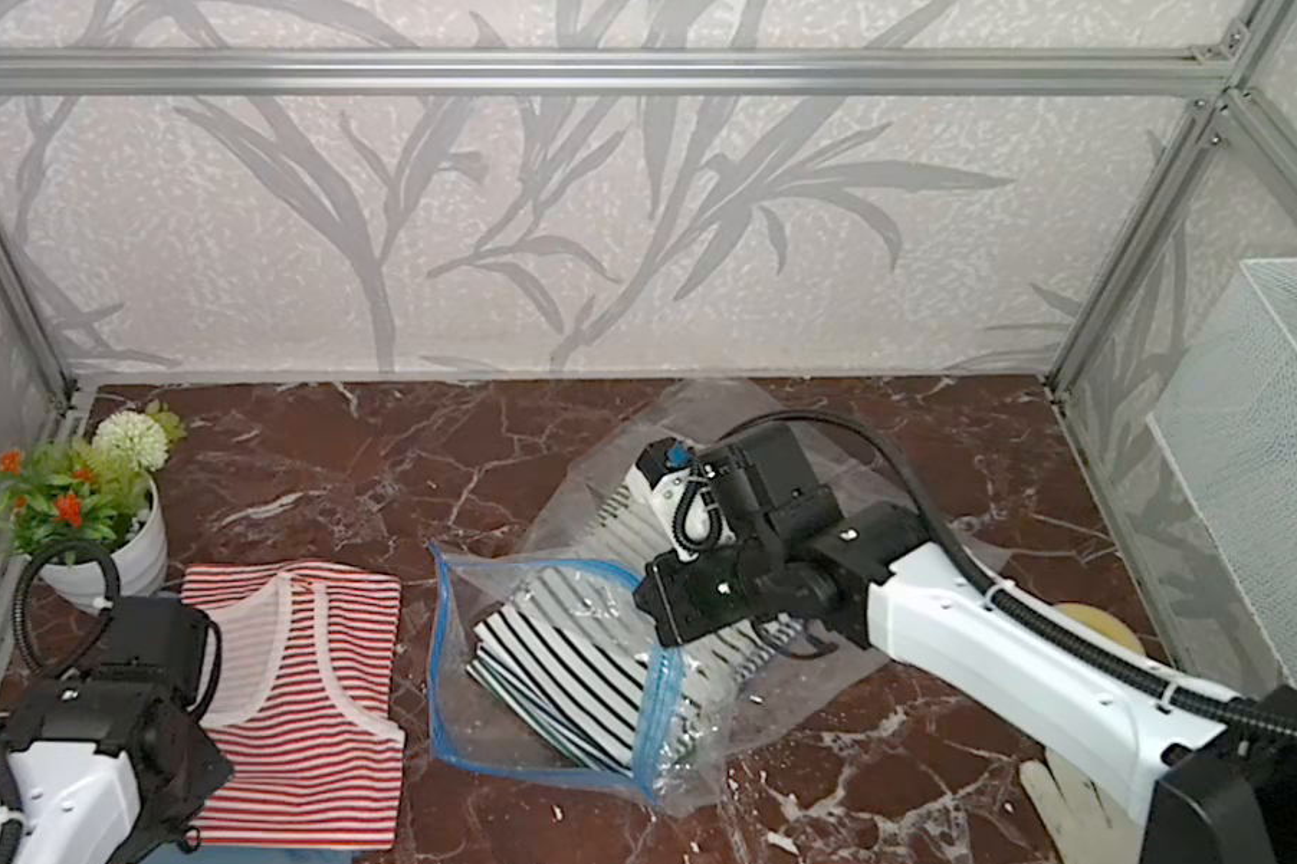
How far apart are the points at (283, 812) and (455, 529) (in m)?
0.349
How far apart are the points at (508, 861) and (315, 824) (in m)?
0.163
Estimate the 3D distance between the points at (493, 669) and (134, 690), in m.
0.430
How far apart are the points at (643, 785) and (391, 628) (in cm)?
31.8
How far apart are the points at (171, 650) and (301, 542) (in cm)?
41.2
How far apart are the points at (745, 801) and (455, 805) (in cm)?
25.1
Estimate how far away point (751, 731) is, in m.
0.929
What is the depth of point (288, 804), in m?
0.875
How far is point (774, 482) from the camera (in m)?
0.678
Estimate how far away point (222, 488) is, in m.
1.137
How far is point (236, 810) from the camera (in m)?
0.843
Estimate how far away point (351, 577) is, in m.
1.028
